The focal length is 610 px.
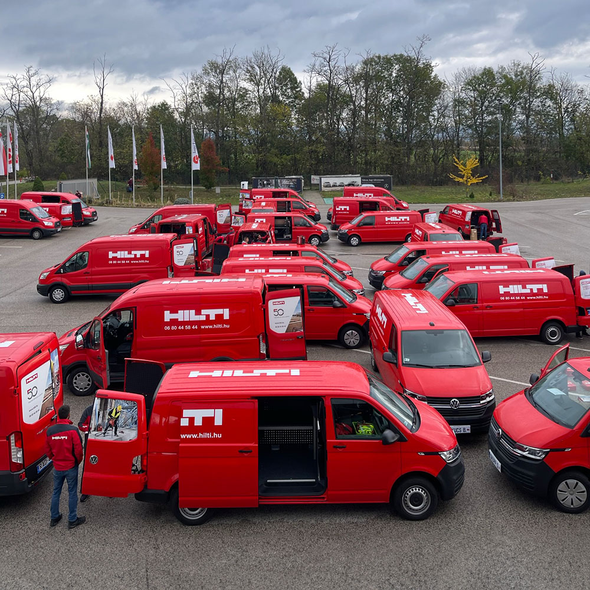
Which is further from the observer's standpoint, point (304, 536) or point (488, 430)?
point (488, 430)

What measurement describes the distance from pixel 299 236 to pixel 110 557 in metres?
22.7

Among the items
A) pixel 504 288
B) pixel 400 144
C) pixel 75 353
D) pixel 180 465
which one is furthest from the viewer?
pixel 400 144

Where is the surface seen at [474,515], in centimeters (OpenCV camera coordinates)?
(217, 267, 744)

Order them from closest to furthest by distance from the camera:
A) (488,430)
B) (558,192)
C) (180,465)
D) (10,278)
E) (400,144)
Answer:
1. (180,465)
2. (488,430)
3. (10,278)
4. (558,192)
5. (400,144)

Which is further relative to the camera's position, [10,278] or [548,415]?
[10,278]

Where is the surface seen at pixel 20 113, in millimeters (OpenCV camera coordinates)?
(-32594, -21531, 72875)

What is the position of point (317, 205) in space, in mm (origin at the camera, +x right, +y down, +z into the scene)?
(1741, -6896, 47062)

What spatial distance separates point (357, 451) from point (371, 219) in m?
22.8

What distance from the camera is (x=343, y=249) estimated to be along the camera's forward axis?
28734 mm

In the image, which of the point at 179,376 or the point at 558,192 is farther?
the point at 558,192

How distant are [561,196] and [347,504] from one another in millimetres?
50801

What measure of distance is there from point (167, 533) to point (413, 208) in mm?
39420

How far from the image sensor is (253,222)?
84.7ft

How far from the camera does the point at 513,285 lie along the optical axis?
14.3m

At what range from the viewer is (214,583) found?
6.28m

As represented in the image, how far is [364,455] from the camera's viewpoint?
718cm

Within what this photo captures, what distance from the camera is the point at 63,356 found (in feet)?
37.1

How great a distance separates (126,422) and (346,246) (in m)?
23.0

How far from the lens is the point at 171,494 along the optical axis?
23.8 feet

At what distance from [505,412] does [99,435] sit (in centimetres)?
532

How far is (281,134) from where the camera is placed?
6544 cm

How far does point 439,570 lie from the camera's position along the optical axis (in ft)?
21.1
